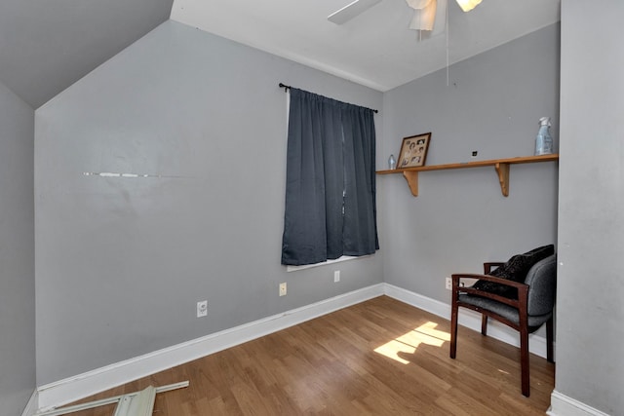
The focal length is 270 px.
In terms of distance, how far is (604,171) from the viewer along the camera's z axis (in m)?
1.39

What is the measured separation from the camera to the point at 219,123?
2139 millimetres

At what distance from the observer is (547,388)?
5.71ft

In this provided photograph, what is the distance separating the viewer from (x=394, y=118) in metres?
3.20

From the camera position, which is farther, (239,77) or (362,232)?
(362,232)

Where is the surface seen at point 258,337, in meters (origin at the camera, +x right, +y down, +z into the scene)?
(-0.45, 1.11, 2.35)

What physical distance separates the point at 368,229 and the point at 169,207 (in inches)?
78.8

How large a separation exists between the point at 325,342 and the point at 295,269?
2.21ft

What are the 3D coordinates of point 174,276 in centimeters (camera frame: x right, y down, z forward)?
(-99, 49, 197)

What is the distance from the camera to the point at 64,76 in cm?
148

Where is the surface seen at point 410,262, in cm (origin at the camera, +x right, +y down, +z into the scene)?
(111, 61, 307)

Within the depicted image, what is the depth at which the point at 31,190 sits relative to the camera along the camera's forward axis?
4.98 ft

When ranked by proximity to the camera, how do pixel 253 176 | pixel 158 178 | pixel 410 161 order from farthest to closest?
pixel 410 161 → pixel 253 176 → pixel 158 178

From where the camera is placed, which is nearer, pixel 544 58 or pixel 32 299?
pixel 32 299

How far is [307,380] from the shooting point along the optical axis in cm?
183

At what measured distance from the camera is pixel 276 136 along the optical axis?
244 centimetres

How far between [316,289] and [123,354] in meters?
1.60

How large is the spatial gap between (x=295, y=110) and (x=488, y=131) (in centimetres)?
172

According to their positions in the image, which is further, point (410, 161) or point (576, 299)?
point (410, 161)

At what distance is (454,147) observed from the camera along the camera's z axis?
264 centimetres

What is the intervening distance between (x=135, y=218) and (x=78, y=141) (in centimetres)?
55

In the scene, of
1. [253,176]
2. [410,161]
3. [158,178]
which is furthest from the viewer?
[410,161]

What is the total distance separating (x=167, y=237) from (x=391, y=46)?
91.9 inches
